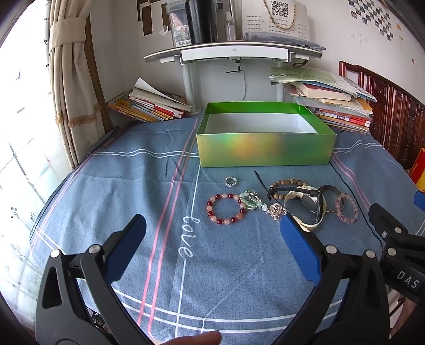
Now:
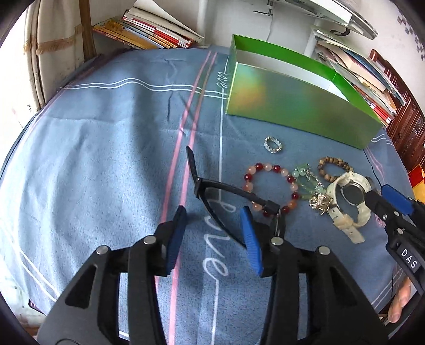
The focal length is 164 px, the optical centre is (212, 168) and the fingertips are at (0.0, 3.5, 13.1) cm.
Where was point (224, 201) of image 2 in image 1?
[194, 217]
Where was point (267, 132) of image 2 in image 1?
[229, 174]
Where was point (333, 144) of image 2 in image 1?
[291, 169]
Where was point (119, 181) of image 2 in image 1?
[137, 211]
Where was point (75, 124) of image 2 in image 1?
[106, 181]
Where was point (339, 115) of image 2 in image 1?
[292, 147]
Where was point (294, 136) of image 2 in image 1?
[252, 172]
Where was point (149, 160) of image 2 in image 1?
[153, 199]
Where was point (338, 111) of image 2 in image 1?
[290, 144]
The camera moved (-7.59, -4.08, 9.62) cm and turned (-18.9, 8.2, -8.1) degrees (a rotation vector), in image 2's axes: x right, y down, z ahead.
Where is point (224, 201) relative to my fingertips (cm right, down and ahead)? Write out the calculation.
In image 1: (194, 217)
Lens distortion: small
With the camera's turn undone = (194, 217) rotated by (18.9, -8.2, 8.1) degrees = (168, 158)
Disparity in x = 168 - 224 = -56 px
Pixels from centre = 168 - 212 = -44 px
Depth = (focal length · move right - pixels from centre · move ahead) / disparity = (164 · (-7.59) - (-44) · 9.62) / (-56) = (-1244.76 - (-423.28)) / (-56) = -821.48 / (-56) = 14.7 cm
Right of the camera = (x - centre x) · depth / focal length = (224 - 212) · 14.7 / 164 = 1.1 cm
Down from the camera = (y - centre y) · depth / focal length = (201 - 168) · 14.7 / 164 = 3.0 cm
From the fingertips = (right, down, depth) - fingertips = (1.1, 3.0, 14.7) - (0.0, 3.5, 13.1) = (1.1, -0.5, 1.6) cm
Between the fingers? no
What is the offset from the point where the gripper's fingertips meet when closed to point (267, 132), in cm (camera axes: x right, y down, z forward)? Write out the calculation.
In image 1: (229, 174)
Lens distortion: small
With the camera's turn undone = (229, 174) rotated by (18.9, -8.2, 8.1) degrees = (208, 119)
Disparity in x = 208 - 267 = -59 px
Pixels from centre = 208 - 212 = -4 px
Depth = (focal length · move right - pixels from centre · move ahead) / disparity = (164 · (-7.59) - (-4) · 9.62) / (-59) = (-1244.76 - (-38.48)) / (-59) = -1206.28 / (-59) = 20.4 cm
Right of the camera ≈ 7.2 cm
Down from the camera ≈ -4.7 cm
From the fingertips = (right, down, depth) - fingertips = (7.2, -4.7, 20.4) - (0.0, 3.5, 13.1) = (7.2, -8.2, 7.3) cm
Between the fingers? no
